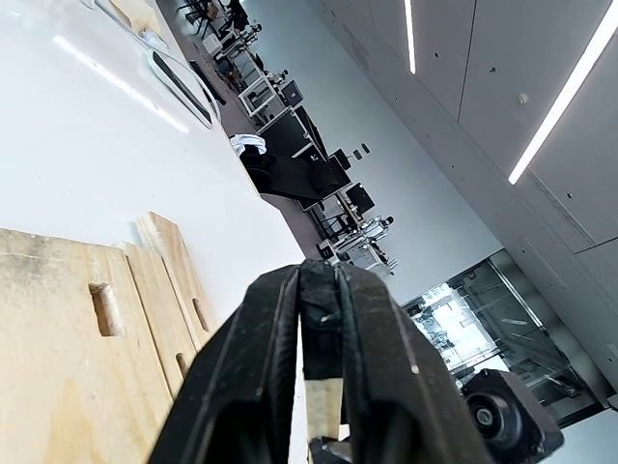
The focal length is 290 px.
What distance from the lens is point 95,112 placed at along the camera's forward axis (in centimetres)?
32.7

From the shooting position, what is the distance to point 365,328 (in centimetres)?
6.2

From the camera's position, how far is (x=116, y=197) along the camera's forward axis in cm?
27.7

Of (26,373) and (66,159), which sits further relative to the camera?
(66,159)

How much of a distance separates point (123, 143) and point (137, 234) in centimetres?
13.9

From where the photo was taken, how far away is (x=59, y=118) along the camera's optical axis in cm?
27.2

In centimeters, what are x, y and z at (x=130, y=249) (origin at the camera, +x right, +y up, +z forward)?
(-14.1, 0.2, 22.5)

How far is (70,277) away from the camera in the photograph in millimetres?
169

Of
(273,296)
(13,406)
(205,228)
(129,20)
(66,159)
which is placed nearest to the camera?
(273,296)

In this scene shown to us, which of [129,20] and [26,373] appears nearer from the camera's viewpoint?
[26,373]

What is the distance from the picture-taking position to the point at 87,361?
0.498 feet

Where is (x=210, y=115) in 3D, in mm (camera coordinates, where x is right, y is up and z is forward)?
(-251, 327, 701)

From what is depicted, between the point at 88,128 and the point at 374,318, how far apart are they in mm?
371

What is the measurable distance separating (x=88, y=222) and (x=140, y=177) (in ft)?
0.374

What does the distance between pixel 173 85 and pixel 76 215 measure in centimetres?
48.8

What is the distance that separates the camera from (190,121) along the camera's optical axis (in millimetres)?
593

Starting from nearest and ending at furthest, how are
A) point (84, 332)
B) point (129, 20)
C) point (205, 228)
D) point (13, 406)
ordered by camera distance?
1. point (13, 406)
2. point (84, 332)
3. point (205, 228)
4. point (129, 20)

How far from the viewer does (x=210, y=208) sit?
434 mm

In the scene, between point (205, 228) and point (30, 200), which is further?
point (205, 228)

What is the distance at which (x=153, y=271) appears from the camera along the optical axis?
0.761ft

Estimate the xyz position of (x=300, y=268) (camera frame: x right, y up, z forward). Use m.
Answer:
(-0.004, -0.005, 0.092)

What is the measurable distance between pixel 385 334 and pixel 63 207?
0.266 metres
